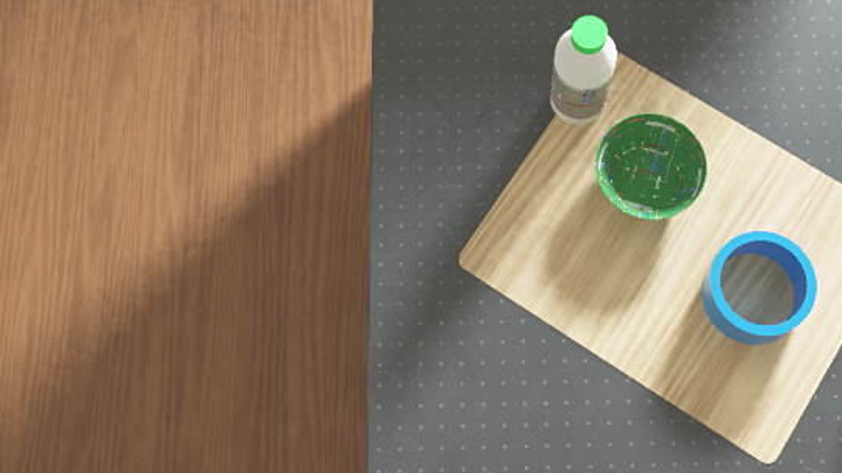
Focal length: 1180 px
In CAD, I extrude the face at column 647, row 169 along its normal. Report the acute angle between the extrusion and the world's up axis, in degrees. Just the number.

0

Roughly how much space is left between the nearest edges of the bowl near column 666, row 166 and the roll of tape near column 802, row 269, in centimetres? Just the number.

5

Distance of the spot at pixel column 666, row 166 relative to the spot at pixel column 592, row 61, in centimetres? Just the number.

16

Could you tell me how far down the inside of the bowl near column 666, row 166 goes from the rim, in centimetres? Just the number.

4

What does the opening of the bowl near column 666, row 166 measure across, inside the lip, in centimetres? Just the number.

10

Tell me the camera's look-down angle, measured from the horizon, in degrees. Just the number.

75

